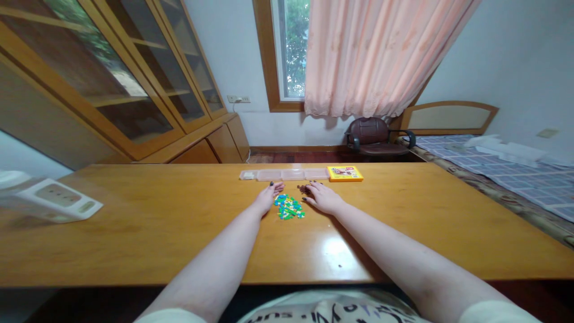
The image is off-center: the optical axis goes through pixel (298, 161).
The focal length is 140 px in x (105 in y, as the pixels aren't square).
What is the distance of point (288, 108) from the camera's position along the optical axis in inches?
63.59

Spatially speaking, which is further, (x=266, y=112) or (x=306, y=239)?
(x=266, y=112)

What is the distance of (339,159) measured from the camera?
1.886m

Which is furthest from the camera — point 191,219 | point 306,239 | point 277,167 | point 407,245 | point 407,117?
point 407,117

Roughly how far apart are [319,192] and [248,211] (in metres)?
0.214

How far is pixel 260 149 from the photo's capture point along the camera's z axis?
2013mm

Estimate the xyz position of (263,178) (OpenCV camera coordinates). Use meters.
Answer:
(-0.139, 0.093, 0.563)

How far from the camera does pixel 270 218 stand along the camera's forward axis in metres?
0.415

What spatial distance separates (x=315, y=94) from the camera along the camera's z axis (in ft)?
4.723

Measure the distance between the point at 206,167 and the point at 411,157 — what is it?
6.365ft

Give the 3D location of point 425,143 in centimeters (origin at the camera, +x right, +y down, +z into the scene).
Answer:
(134.8, -25.4, 149.1)

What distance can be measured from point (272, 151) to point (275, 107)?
0.753 metres

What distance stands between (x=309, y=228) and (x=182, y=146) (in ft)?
3.048

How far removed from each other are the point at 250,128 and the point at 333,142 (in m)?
1.132

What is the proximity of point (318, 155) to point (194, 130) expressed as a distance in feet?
4.716

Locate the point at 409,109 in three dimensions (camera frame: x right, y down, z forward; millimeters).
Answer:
(1254, -778, 1581)

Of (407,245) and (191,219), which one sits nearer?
(407,245)

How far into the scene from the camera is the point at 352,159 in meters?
1.845

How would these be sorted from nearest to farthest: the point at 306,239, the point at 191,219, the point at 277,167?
the point at 306,239
the point at 191,219
the point at 277,167

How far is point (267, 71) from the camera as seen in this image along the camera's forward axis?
134.1 centimetres

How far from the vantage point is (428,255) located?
0.235 m

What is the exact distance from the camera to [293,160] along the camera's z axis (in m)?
1.904
